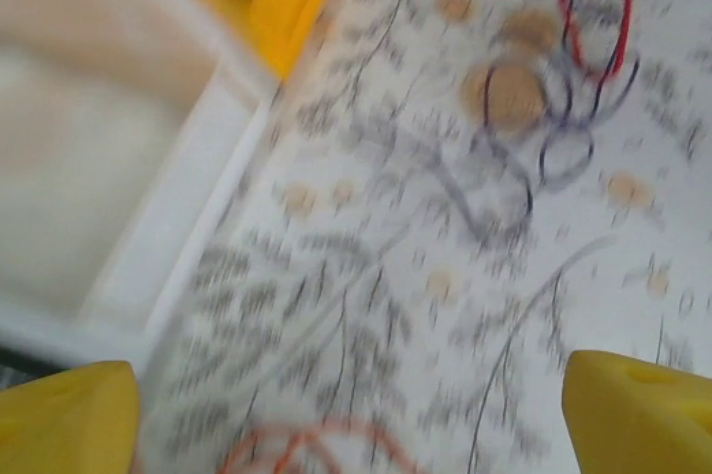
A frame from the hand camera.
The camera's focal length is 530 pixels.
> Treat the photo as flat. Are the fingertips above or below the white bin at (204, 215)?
below
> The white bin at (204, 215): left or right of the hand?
left
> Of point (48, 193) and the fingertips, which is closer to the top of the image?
point (48, 193)
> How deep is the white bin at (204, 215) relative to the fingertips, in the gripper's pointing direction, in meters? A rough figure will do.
0.09m
